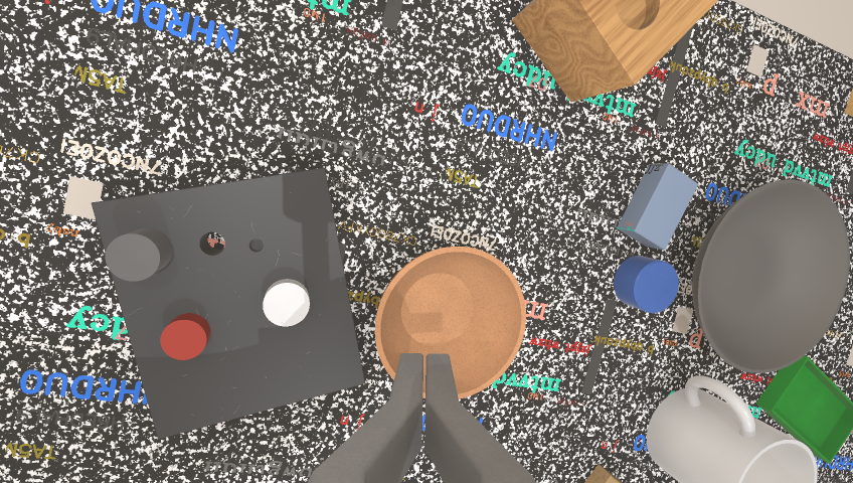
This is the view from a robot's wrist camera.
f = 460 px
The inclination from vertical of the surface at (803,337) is 32°.
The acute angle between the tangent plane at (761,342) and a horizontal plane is 45°.
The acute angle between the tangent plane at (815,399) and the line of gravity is 90°.
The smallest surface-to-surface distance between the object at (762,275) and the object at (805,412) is 4 centimetres.
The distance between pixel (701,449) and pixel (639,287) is 14 centimetres.
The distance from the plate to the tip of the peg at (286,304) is 1 centimetre.
